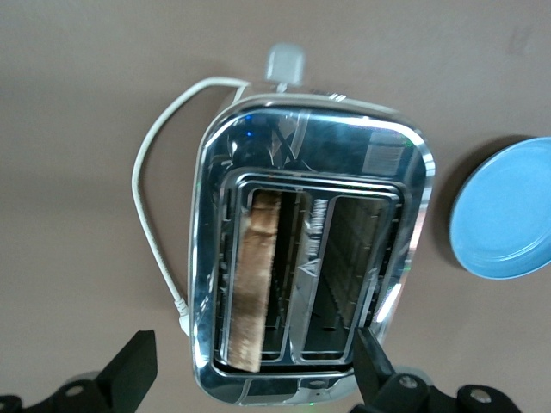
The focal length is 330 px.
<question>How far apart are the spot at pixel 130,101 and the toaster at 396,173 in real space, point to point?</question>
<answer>27.5 centimetres.</answer>
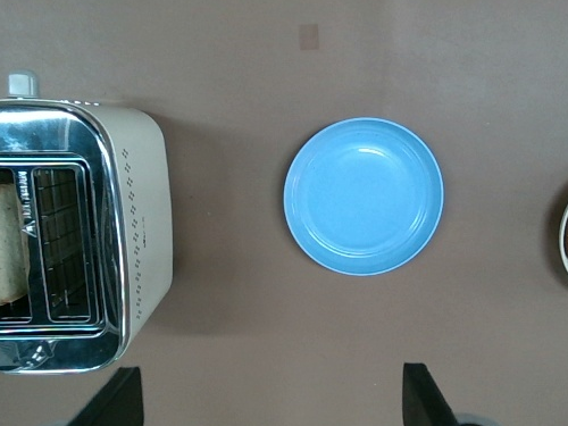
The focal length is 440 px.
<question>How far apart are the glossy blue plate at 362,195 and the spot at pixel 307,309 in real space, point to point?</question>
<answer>17.1 centimetres.</answer>
